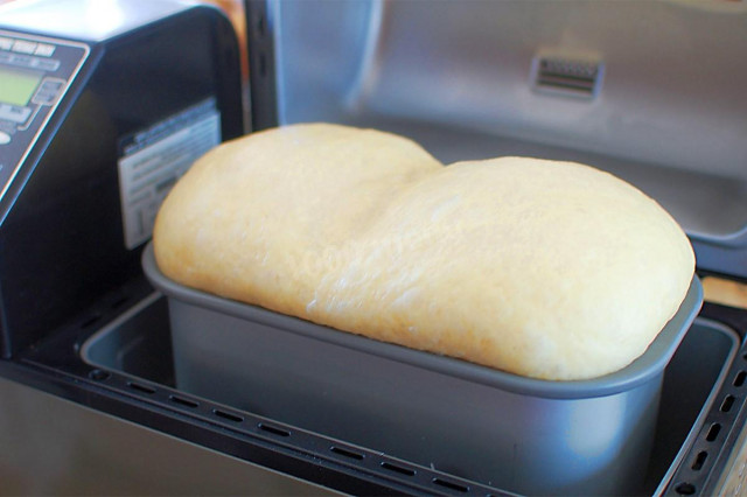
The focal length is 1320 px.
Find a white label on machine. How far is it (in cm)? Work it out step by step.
Position in the image: (161, 163)
Endpoints: (125, 244), (210, 98)
Size in pixels = sqrt((210 - 125)^2 + (244 - 98)^2) = 169 px
True size: about 8.0 cm
Distance = focal length * true size / size in pixels = 1320 * 8.0 / 169 = 62.5 cm
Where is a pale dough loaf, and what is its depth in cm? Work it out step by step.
Position in the image: (430, 250)
Endpoints: (163, 203), (686, 287)
Size in pixels = sqrt((686 - 163)^2 + (287 - 203)^2) = 530 px
True size: about 20.7 cm
Distance = focal length * true size / size in pixels = 1320 * 20.7 / 530 = 51.6 cm
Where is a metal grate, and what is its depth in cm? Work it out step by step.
Position in the image: (566, 76)
Endpoints: (532, 72), (601, 79)
Size in pixels = sqrt((601 - 532)^2 + (79 - 72)^2) = 69 px
True size: about 3.3 cm
Distance = focal length * true size / size in pixels = 1320 * 3.3 / 69 = 63.1 cm
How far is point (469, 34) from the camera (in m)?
0.654
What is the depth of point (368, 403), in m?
0.531
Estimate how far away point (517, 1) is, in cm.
63.7
